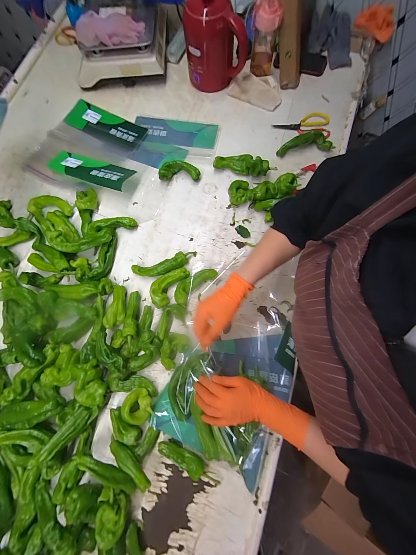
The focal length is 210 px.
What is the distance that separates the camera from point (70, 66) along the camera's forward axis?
2.713 ft

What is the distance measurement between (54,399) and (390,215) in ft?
2.138

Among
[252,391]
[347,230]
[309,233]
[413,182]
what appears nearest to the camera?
[413,182]

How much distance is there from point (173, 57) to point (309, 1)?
1.537 ft

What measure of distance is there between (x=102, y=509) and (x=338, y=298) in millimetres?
587

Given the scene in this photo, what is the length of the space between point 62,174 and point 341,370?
2.867 feet

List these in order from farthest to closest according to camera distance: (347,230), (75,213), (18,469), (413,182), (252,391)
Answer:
(75,213) → (18,469) → (252,391) → (347,230) → (413,182)

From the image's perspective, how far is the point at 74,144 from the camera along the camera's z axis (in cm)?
69.4

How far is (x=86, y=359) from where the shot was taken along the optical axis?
512 mm

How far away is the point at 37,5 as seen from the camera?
73.9cm

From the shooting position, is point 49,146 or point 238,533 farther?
point 49,146

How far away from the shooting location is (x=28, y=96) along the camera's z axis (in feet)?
2.567

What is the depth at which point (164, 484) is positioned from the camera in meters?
0.472

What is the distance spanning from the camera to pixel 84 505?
0.416 metres

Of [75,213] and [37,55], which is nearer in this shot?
[75,213]

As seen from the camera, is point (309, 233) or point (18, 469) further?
point (18, 469)

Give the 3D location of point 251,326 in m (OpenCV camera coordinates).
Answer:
(0.113, 0.127, 0.552)

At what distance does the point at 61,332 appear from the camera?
53.5cm

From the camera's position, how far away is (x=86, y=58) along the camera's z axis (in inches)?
27.44

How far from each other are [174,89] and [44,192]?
0.571 metres

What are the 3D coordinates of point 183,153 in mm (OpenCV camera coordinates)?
(-80, -403, 688)

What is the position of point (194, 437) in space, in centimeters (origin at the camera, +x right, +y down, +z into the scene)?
(-3.1, 36.8, 48.8)

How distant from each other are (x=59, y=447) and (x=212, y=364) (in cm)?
35.4
